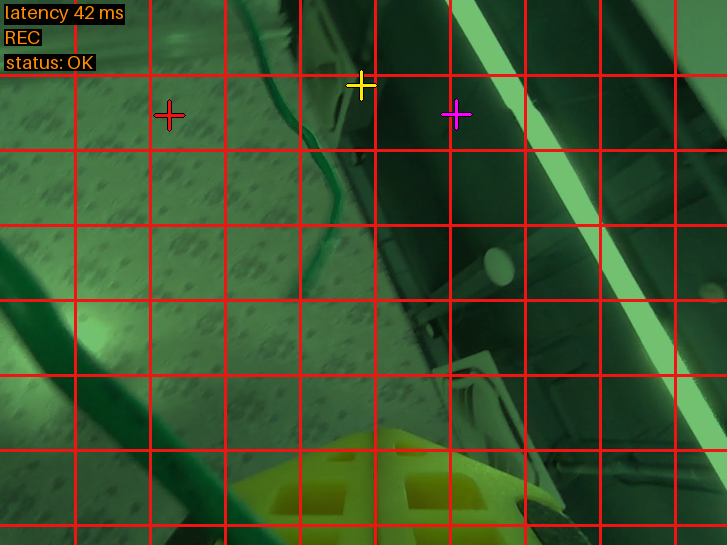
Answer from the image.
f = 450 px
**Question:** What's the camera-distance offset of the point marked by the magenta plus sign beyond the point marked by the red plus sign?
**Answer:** 2.28 m

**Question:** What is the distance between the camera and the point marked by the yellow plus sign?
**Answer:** 3.10 m

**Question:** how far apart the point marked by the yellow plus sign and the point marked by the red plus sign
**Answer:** 2.69 m

